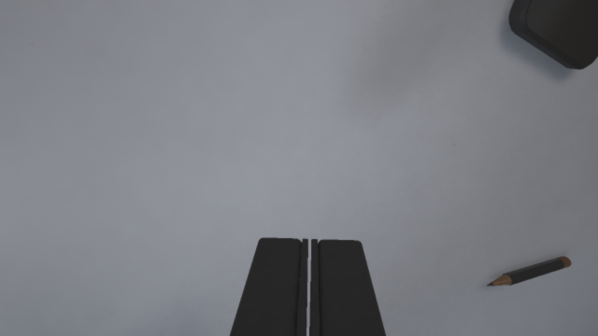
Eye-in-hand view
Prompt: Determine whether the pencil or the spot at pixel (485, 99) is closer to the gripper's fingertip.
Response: spot at pixel (485, 99)

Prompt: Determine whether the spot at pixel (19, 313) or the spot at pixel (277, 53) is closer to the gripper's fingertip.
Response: spot at pixel (277, 53)

